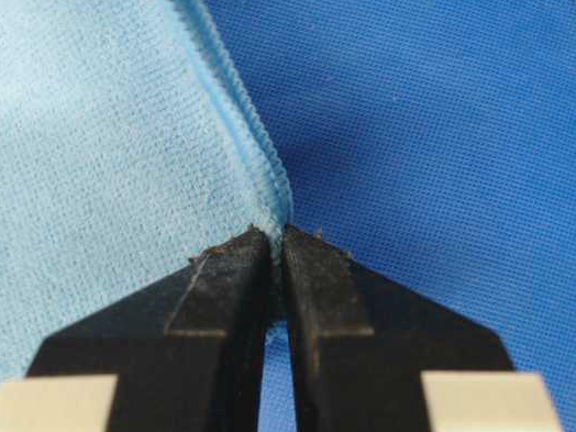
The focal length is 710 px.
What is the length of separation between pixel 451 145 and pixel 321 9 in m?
0.058

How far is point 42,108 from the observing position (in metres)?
0.192

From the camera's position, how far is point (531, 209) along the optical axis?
216 millimetres

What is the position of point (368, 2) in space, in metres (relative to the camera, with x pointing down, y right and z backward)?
(-0.067, 0.025, -0.224)

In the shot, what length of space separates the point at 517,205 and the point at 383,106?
50 millimetres

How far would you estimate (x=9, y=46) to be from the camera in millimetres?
195

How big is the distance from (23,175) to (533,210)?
14.7 centimetres

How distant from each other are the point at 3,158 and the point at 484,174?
0.454 feet

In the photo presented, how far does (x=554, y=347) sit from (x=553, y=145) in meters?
0.061

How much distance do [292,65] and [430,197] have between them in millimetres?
58

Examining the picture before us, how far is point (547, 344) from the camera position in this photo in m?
0.210

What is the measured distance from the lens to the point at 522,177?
0.218 meters

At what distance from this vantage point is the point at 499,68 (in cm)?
22.3

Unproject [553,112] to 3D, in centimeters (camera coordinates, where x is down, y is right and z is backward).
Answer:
(-3.2, 8.2, -22.1)

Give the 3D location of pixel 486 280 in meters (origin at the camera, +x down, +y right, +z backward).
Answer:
(0.019, 0.059, -0.212)

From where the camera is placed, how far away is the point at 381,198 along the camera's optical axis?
21.5cm

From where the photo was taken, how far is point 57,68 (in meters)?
0.193

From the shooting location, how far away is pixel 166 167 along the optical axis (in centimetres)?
18.8
